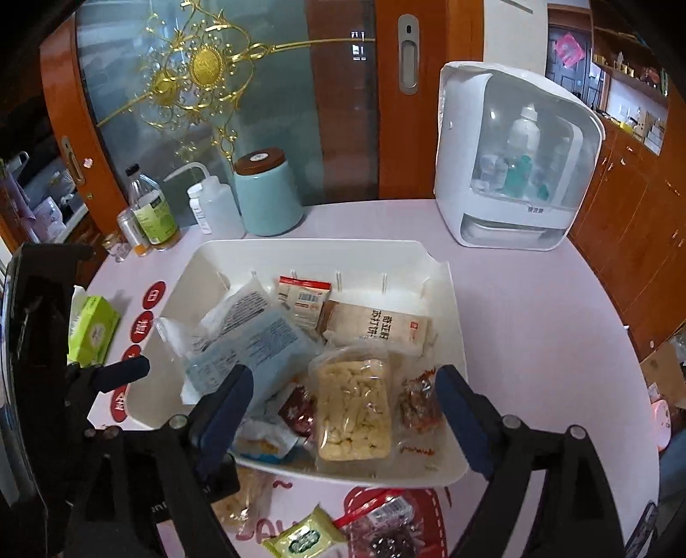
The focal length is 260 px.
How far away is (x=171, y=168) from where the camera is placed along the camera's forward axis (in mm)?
441

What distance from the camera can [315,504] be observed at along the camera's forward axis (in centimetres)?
19.8

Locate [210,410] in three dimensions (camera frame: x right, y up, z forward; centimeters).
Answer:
(-4.7, -4.0, 7.7)

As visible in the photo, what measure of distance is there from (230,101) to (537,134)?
1.700ft

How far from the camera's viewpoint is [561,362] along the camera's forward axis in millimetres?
263

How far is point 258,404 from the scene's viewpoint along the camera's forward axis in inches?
8.78

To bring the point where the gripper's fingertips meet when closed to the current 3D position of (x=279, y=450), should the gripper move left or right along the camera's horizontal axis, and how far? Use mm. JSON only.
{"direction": "left", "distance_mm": 55}

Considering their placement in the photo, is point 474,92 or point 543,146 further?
point 543,146

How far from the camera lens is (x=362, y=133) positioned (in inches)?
17.18

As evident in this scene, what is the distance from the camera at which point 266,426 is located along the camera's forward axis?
19.9cm

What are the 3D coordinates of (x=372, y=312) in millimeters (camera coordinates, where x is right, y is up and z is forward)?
(35, -21, 321)

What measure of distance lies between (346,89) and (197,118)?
28.8cm

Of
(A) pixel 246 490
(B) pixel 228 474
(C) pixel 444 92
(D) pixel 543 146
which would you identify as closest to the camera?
(B) pixel 228 474

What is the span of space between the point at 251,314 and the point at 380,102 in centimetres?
41.4

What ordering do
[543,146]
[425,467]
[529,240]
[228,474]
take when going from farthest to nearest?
[529,240]
[543,146]
[425,467]
[228,474]

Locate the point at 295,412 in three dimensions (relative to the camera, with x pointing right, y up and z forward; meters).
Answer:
(-0.043, -0.105, 0.216)

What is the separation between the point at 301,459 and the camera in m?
0.197

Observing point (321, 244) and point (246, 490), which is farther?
point (321, 244)

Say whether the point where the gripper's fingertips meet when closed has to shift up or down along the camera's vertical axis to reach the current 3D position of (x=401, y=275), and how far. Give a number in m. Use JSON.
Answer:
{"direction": "up", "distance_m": 0.062}

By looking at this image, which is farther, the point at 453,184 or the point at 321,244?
the point at 453,184

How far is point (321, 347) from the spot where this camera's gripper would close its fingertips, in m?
0.161

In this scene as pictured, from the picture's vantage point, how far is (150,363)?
0.724ft

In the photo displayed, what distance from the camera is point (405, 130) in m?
0.413

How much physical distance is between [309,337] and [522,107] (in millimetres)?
444

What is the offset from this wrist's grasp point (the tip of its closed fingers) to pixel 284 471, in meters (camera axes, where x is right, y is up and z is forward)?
(-0.043, -0.088, 0.022)

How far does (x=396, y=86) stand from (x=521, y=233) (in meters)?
0.334

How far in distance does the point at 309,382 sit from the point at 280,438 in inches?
2.35
